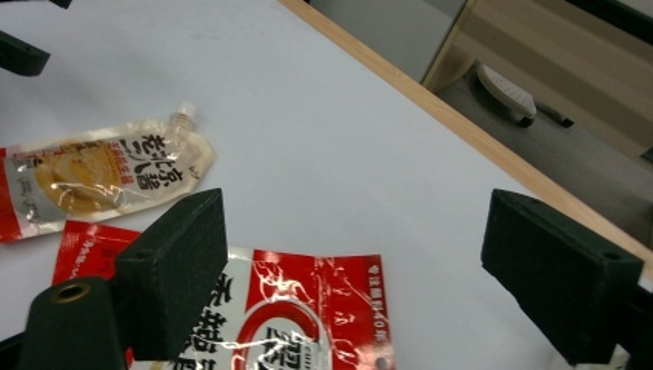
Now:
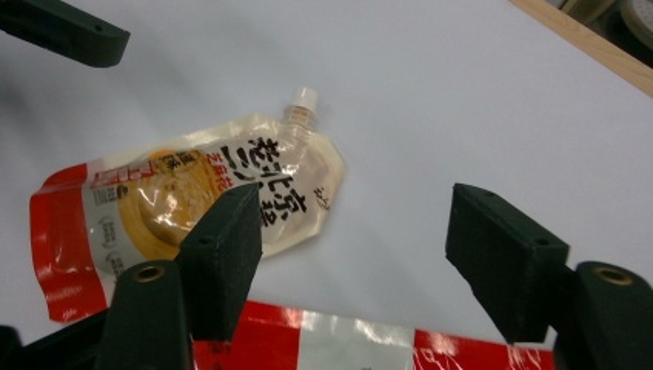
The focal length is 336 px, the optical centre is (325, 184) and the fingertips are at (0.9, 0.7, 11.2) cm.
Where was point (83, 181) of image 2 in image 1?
[4, 157]
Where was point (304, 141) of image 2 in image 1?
[184, 137]
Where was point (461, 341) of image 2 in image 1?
[284, 255]
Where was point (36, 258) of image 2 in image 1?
out of view
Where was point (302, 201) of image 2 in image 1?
[180, 175]
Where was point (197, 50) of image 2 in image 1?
[104, 74]
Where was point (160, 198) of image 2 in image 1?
[69, 167]
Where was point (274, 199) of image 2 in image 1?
[159, 173]
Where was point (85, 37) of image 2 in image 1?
[18, 54]
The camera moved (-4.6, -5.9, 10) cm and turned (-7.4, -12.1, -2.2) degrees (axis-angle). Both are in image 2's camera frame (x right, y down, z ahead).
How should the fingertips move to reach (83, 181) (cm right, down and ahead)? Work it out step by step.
In image 1: (4, 157)
Lens distortion: small
Corrected for the turn = (4, 157) rotated by (7.4, 12.1, 2.2) degrees = (116, 111)
Parallax in y = 111 − 181 = -70 px
Pixels from centre = 111 − 184 = -73 px
Depth = (focal length × move down − pixels from centre × move ahead) ÷ parallax = (336 × (-5.9) − (-73) × 10) ÷ (-70) = (-1982.4 − (-730)) ÷ (-70) = -1252.4 ÷ (-70) = 17.9 cm
Right of the camera = (x − centre x) × depth ÷ focal length = (83 − 325) × 17.9 ÷ 336 = -12.9 cm
Down from the camera = (y − centre y) × depth ÷ focal length = (181 − 184) × 17.9 ÷ 336 = -0.2 cm
Offset = (right, down, depth) − fingertips = (-12.9, -0.2, 17.9) − (0.9, 0.7, 11.2) = (-13.8, -0.9, 6.7) cm
Between the fingers? no
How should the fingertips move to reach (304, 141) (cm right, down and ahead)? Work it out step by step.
In image 1: (184, 137)
Lens distortion: small
Corrected for the turn = (184, 137) rotated by (7.4, 12.1, 2.2) degrees = (262, 92)
Parallax in y = 92 − 141 = -49 px
Pixels from centre = 92 − 184 = -92 px
Depth = (focal length × move down − pixels from centre × move ahead) ÷ parallax = (336 × (-5.9) − (-92) × 10) ÷ (-49) = (-1982.4 − (-920)) ÷ (-49) = -1062.4 ÷ (-49) = 21.7 cm
Right of the camera = (x − centre x) × depth ÷ focal length = (304 − 325) × 21.7 ÷ 336 = -1.4 cm
Down from the camera = (y − centre y) × depth ÷ focal length = (141 − 184) × 21.7 ÷ 336 = -2.8 cm
Offset = (right, down, depth) − fingertips = (-1.4, -2.8, 21.7) − (0.9, 0.7, 11.2) = (-2.3, -3.5, 10.5) cm
Between the fingers? no
